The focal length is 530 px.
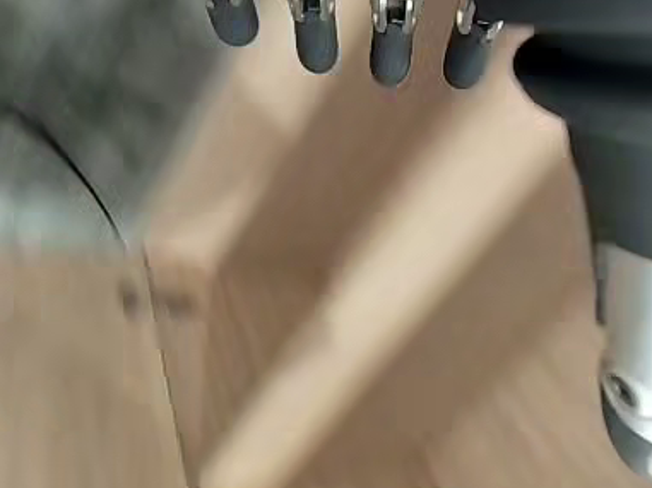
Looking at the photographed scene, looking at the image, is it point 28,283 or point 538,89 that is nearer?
point 538,89

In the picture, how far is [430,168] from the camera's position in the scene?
0.345 metres

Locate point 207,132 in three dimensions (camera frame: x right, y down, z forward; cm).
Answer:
(-15.4, -14.7, 70.3)

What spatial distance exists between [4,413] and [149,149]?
1.157 ft

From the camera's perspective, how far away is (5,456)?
55.2 centimetres

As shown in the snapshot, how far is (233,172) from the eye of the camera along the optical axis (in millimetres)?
744

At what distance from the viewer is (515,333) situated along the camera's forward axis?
1.651 ft

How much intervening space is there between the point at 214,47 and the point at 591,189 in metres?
0.690

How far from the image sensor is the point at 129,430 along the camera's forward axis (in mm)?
618

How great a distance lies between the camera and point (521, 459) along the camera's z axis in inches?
25.16

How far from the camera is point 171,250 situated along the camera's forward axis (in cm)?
83.3

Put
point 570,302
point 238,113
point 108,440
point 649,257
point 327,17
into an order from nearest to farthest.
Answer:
point 649,257 → point 327,17 → point 570,302 → point 108,440 → point 238,113

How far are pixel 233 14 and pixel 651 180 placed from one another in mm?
146

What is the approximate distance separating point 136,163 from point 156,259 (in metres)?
0.163

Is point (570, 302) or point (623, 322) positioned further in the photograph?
point (570, 302)

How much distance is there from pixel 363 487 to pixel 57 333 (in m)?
0.414

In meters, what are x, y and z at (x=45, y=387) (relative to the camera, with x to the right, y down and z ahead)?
(-0.311, 0.159, 0.627)

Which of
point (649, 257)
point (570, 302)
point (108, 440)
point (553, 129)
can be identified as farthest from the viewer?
point (108, 440)

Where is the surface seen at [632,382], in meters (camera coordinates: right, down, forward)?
(0.036, 0.016, 0.062)

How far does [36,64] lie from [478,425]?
64.8 centimetres

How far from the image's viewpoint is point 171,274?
0.832 meters

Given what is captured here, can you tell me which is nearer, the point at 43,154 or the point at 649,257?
the point at 649,257

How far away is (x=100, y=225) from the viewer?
78.8cm
